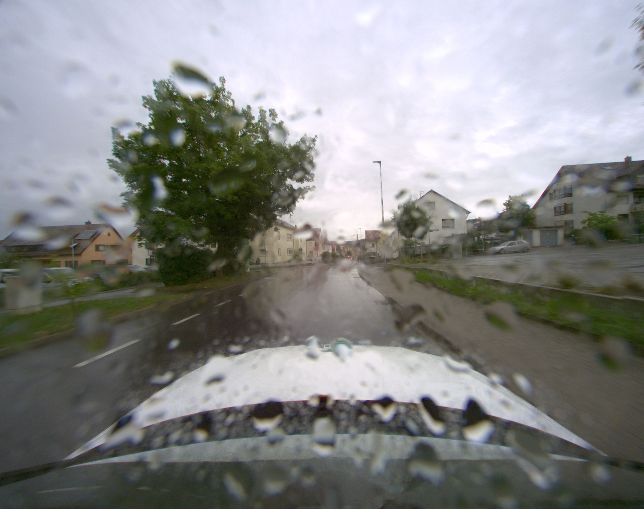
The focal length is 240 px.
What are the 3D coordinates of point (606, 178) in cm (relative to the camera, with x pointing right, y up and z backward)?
(4072, 1066, -3504)

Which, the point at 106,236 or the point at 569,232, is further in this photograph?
the point at 106,236

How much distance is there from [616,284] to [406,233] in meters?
15.5

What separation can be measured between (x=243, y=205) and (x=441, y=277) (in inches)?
443

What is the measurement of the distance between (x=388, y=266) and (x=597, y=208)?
39.2m

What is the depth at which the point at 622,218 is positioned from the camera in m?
33.6

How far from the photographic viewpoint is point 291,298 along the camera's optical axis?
8631mm

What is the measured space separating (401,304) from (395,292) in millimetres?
2360

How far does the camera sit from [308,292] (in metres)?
9.99

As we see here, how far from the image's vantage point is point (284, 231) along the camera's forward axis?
144ft

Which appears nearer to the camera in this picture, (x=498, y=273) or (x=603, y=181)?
(x=498, y=273)

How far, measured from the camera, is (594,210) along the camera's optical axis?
3541 cm

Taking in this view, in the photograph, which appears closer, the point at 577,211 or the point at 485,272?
the point at 485,272

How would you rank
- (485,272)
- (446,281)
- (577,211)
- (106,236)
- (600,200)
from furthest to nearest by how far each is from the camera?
(106,236) → (577,211) → (600,200) → (485,272) → (446,281)

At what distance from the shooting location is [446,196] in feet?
119

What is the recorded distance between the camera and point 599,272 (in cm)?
711

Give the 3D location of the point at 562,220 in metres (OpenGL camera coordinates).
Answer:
(38.80, 5.24, -39.65)

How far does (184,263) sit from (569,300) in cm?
1448

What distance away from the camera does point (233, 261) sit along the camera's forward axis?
16502 mm

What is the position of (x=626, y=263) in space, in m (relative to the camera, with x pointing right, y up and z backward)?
(10.52, -0.38, -8.45)

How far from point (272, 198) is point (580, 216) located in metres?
48.9

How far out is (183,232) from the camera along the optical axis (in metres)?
10.5

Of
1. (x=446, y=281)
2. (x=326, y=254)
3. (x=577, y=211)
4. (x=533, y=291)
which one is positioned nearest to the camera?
(x=533, y=291)
